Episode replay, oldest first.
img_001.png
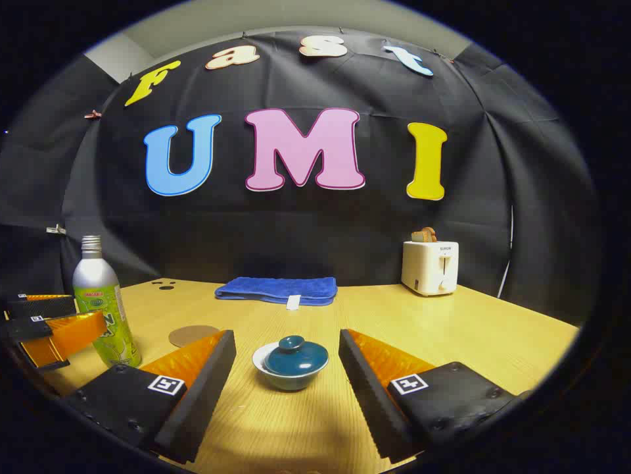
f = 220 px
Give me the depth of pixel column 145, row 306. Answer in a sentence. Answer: Seen from the camera, pixel column 145, row 306 lies at a depth of 0.383 metres.
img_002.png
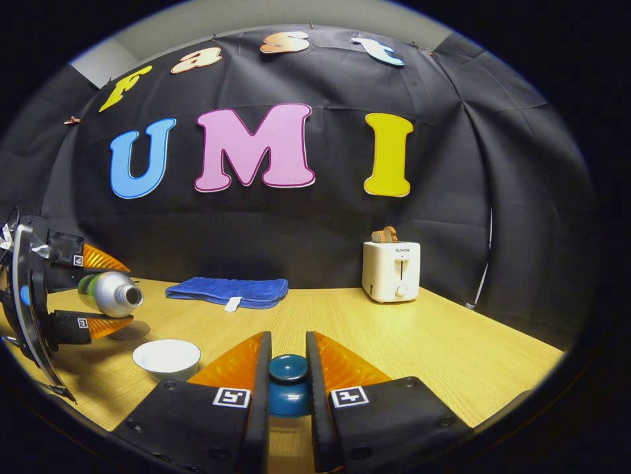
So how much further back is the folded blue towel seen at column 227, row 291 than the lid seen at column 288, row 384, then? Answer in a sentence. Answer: Along the optical axis, the folded blue towel seen at column 227, row 291 is offset behind the lid seen at column 288, row 384 by 0.468 metres.
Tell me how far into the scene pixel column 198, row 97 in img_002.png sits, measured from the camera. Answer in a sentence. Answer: Pixel column 198, row 97 in img_002.png sits 0.550 metres from the camera.
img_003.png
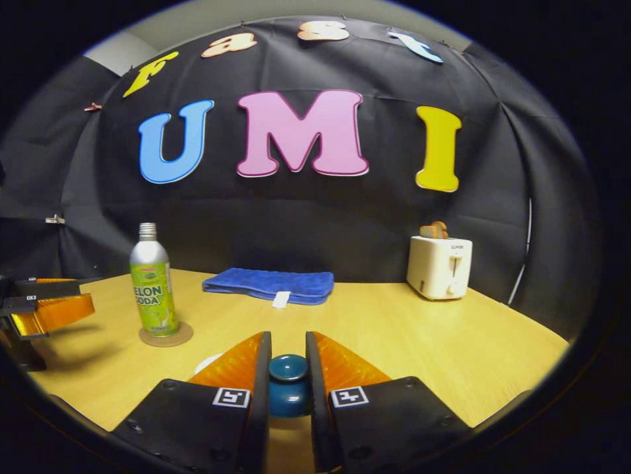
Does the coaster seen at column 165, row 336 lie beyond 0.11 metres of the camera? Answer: yep
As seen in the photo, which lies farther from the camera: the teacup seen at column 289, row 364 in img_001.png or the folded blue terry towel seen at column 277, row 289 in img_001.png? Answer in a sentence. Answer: Measured from the camera, the farther of the teacup seen at column 289, row 364 in img_001.png and the folded blue terry towel seen at column 277, row 289 in img_001.png is the folded blue terry towel.
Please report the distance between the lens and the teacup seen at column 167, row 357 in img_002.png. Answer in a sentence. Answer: The camera depth at the teacup seen at column 167, row 357 in img_002.png is 0.154 metres.
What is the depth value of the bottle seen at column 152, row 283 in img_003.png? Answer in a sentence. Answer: The camera depth at the bottle seen at column 152, row 283 in img_003.png is 0.221 metres.
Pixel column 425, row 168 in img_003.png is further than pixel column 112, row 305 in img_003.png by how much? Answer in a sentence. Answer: Pixel column 425, row 168 in img_003.png is farther from the camera than pixel column 112, row 305 in img_003.png by 0.283 metres.
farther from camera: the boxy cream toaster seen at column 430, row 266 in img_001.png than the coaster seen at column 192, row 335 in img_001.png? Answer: yep
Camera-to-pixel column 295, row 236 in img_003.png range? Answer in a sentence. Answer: Along the camera's viewing axis, pixel column 295, row 236 in img_003.png is 0.662 metres out.
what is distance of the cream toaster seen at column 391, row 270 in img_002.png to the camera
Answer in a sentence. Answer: The distance between the lens and the cream toaster seen at column 391, row 270 in img_002.png is 0.504 metres.
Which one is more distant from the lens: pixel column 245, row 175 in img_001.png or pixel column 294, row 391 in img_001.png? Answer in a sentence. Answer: Of pixel column 245, row 175 in img_001.png and pixel column 294, row 391 in img_001.png, the one with the larger depth is pixel column 245, row 175 in img_001.png.
